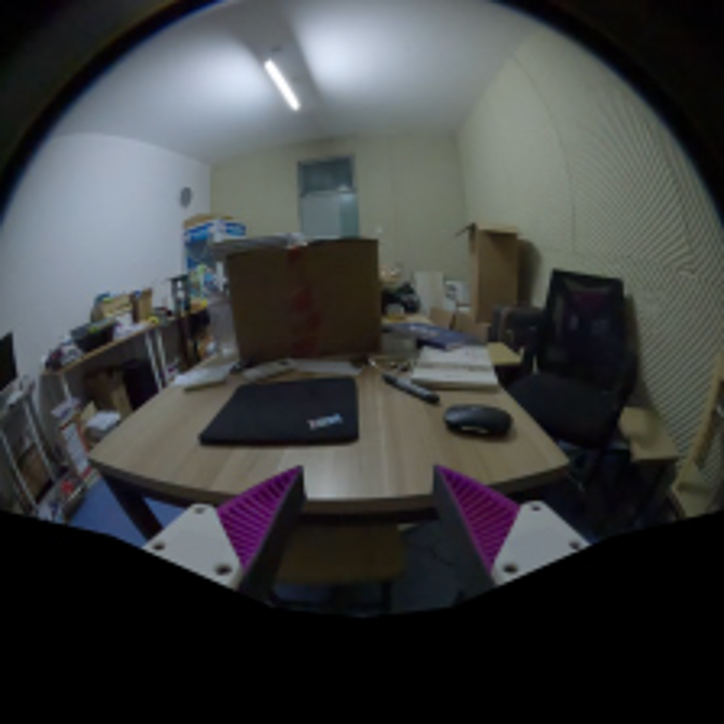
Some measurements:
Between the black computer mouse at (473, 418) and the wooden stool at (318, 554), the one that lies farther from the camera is the wooden stool.
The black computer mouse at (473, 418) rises 28 millimeters from the tabletop.
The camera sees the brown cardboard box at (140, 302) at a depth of 1984 millimeters.
